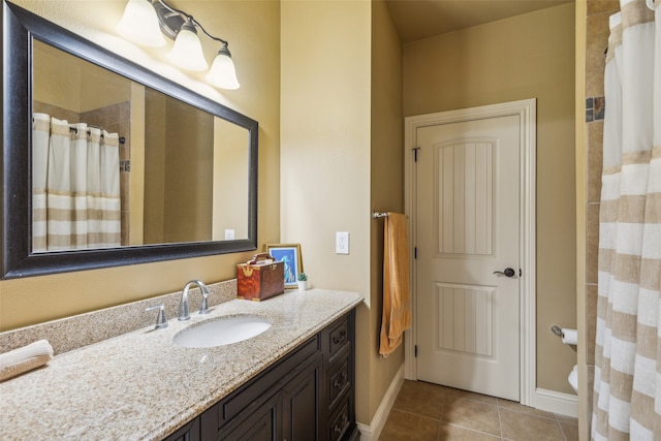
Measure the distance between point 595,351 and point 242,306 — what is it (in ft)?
4.69

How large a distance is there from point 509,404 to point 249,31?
3067 mm

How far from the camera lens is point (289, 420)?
3.55 ft

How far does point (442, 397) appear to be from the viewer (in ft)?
7.41

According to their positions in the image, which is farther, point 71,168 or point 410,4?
point 410,4

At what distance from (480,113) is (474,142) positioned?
0.22 meters

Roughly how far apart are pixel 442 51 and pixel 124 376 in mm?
2873

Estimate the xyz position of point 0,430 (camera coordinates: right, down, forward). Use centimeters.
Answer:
(-64, 41, 57)

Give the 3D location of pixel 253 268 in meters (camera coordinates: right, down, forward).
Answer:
(-0.40, 0.25, 1.54)

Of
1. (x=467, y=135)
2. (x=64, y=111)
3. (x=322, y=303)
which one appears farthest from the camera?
(x=467, y=135)

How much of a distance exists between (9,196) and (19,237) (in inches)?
4.6

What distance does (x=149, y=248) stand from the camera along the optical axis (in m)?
1.19

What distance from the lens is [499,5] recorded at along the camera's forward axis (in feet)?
6.95

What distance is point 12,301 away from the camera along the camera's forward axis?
836 millimetres

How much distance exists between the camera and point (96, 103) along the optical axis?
41.0 inches

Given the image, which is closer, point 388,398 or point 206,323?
point 206,323

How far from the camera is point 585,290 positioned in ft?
3.72

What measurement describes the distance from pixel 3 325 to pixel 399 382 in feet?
7.70

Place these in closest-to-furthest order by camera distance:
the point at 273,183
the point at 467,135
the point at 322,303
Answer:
the point at 322,303 < the point at 273,183 < the point at 467,135

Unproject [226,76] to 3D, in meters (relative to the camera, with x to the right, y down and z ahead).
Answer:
(-0.52, -0.73, 1.49)

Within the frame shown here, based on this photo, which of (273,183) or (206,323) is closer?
(206,323)

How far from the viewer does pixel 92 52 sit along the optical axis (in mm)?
1021

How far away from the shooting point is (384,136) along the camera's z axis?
202 centimetres
